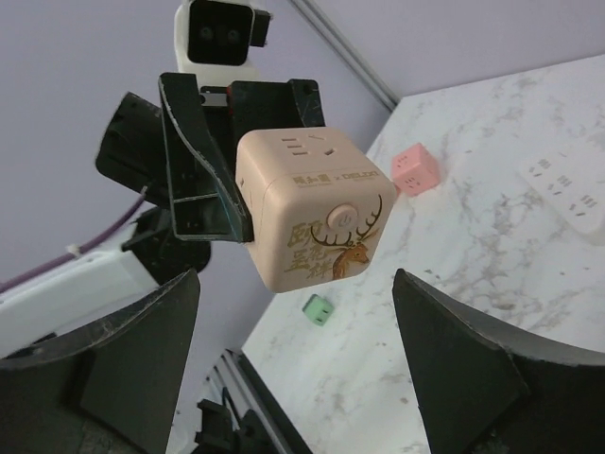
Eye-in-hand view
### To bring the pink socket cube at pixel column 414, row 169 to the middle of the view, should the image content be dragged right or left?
left

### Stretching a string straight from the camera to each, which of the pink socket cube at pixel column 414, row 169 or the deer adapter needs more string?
the pink socket cube

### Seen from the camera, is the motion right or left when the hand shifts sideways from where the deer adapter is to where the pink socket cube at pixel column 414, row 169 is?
right

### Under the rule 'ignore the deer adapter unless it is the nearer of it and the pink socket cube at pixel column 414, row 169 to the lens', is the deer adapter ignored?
no

